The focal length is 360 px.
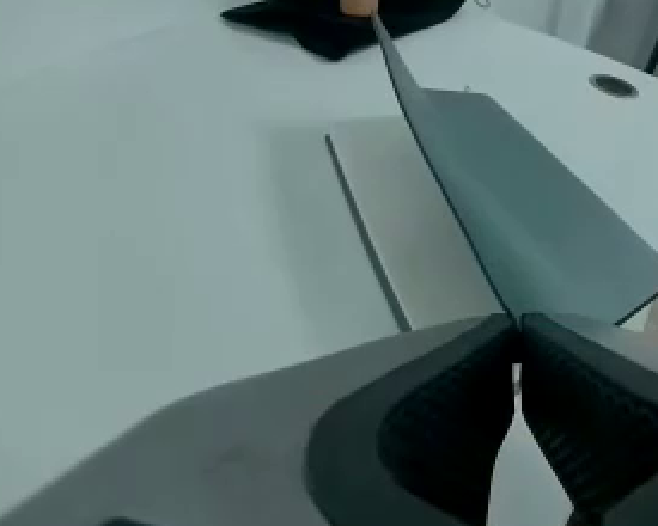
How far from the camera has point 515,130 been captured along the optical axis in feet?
0.707

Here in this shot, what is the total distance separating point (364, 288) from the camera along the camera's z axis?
7.51 inches

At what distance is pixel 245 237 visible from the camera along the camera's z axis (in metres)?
0.219

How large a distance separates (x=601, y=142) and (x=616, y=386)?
0.880ft

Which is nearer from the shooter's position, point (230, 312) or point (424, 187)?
point (230, 312)

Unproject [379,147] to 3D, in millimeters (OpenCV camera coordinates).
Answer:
(31, -79, 248)

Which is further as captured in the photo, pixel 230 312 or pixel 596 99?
pixel 596 99

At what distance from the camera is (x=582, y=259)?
151 millimetres

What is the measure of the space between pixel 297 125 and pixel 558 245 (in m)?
0.210

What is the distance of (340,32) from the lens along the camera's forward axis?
35.9 cm

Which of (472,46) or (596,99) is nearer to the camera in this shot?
(596,99)

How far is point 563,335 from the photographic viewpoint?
0.083 m

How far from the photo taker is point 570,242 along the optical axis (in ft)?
0.518

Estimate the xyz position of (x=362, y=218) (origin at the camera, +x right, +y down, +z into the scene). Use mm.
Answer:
(18, -24, 210)

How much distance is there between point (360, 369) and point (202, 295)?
132mm

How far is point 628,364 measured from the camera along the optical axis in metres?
0.065

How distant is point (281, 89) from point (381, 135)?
0.387 feet

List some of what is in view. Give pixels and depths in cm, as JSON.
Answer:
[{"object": "white page", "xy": [407, 230], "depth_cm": 20.1}]
